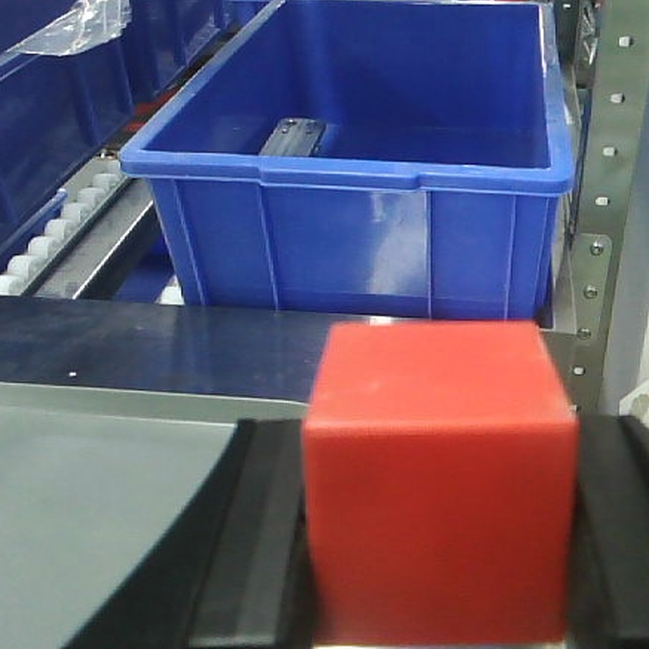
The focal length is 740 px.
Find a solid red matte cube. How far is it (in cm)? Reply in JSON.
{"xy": [440, 426], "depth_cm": 8.3}
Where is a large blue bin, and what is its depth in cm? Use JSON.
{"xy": [421, 210], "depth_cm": 57.2}
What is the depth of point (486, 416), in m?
0.085
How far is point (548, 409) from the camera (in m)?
0.087
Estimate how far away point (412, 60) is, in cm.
96.4
